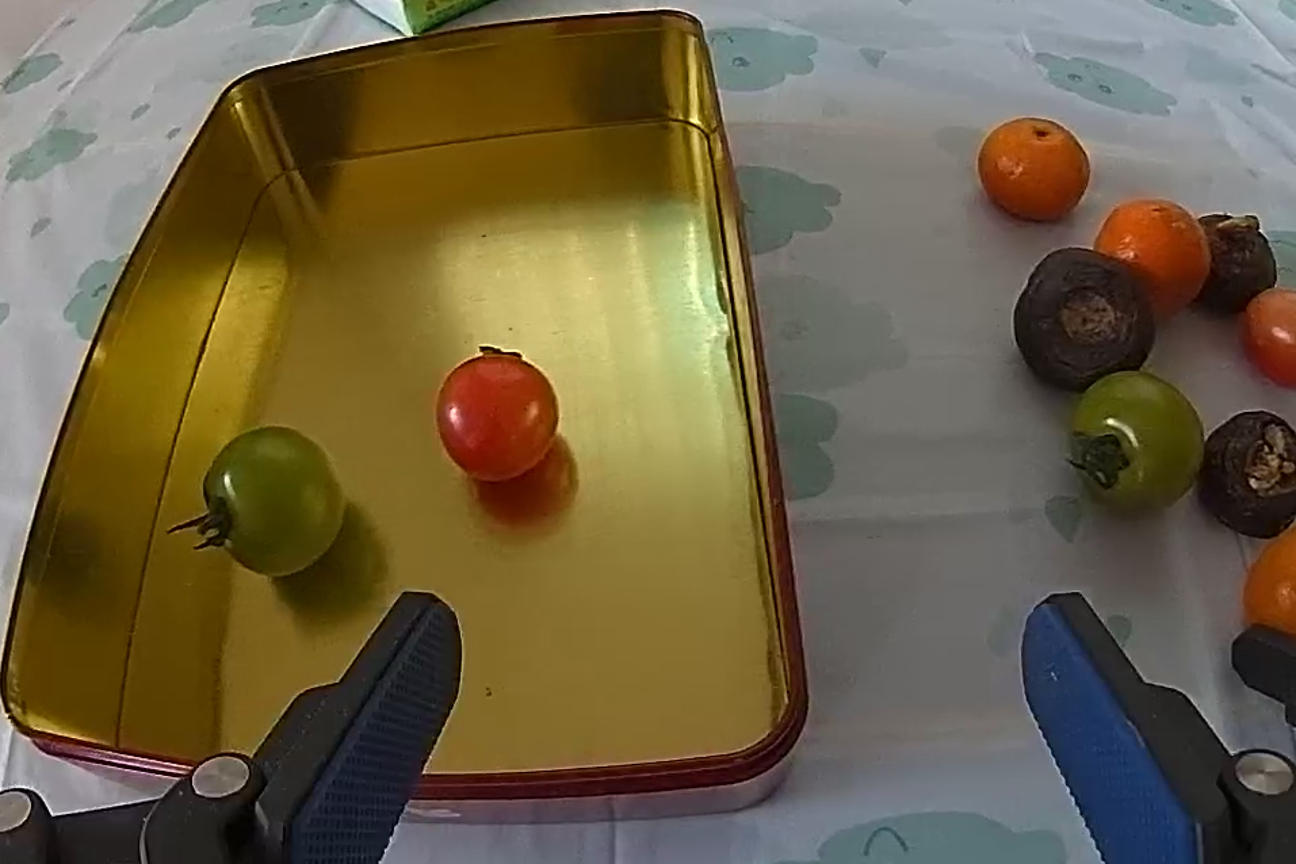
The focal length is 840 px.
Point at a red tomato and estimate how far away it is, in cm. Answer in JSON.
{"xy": [497, 415], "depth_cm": 19.4}
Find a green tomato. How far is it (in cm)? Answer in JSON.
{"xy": [274, 499], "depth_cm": 17.3}
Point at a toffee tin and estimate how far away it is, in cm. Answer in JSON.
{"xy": [734, 299], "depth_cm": 19.1}
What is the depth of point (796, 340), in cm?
24.1
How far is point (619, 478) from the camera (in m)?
0.21
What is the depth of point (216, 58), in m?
0.36
